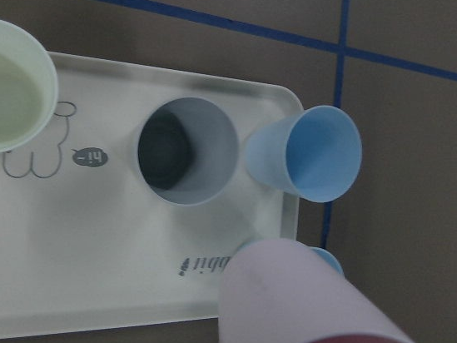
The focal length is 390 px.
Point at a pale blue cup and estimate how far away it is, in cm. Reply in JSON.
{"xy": [279, 148], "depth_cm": 29.9}
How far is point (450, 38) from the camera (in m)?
0.479
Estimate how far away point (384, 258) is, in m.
0.450
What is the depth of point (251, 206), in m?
0.378
